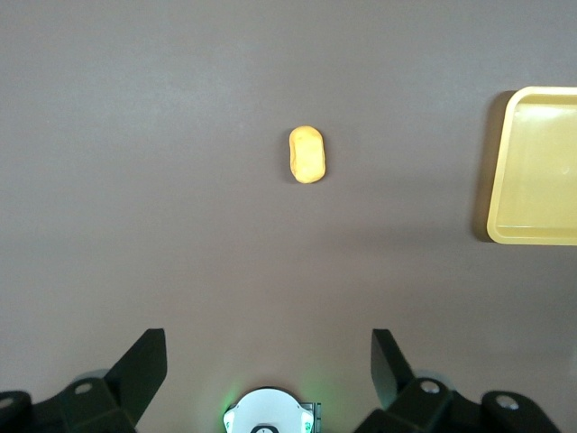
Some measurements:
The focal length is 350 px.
(1) How far is the potato @ (308, 154) from where the fingertips are (metres)?
Solution: 0.42
